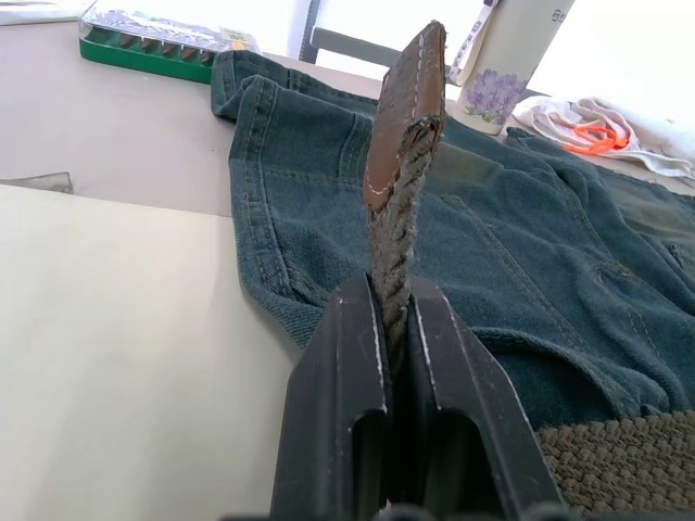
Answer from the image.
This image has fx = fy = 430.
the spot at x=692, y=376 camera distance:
19.6 centimetres
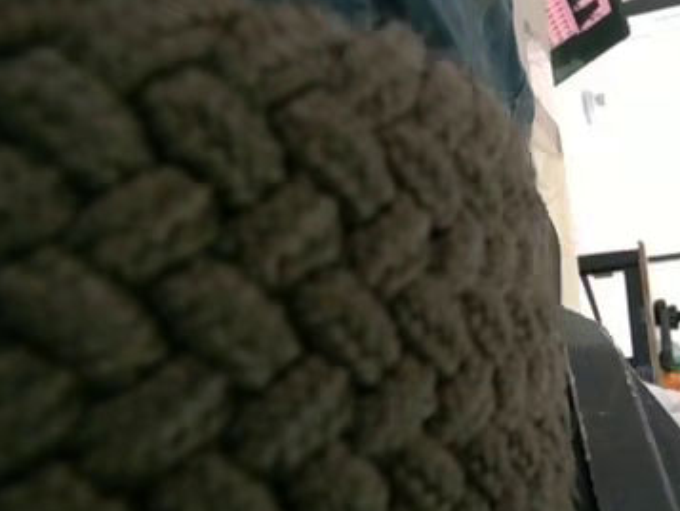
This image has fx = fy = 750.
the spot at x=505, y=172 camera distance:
6.2 centimetres
